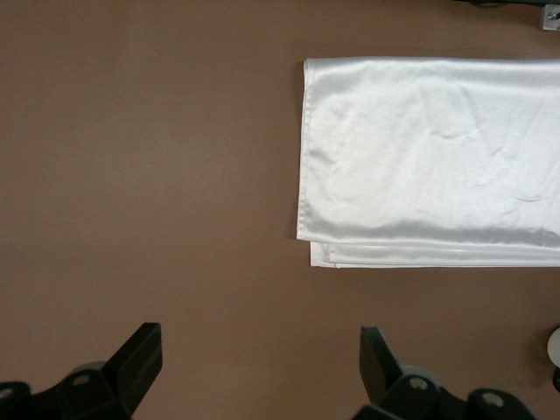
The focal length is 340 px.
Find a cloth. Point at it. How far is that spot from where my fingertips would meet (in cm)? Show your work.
Where the fingertips would meet: pixel (261, 341), depth ~ 16.4 cm
Cloth: pixel (430, 168), depth ~ 59.2 cm
Ahead = object depth - fingertip depth = 59.2 - 16.4 = 42.8 cm
Right of the fingertips ~ 27.0 cm
Down from the fingertips ~ -14.2 cm
Total distance = sqrt(ahead**2 + right**2 + down**2) = sqrt(42.8**2 + 27.0**2 + (-14.2)**2) = 52.6 cm
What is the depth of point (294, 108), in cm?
58.7
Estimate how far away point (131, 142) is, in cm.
59.0
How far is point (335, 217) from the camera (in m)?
0.592
